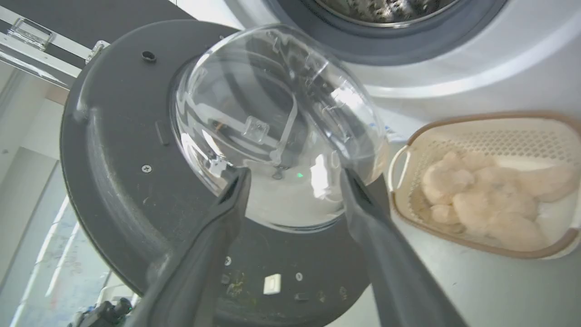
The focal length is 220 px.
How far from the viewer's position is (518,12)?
206mm

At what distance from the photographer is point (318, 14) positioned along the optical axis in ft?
1.310

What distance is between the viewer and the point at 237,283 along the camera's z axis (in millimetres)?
179

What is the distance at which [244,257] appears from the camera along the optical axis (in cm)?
19.2

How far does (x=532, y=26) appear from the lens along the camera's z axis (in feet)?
0.687

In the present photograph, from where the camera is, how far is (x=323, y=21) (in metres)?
0.400

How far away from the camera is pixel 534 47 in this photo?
226 mm
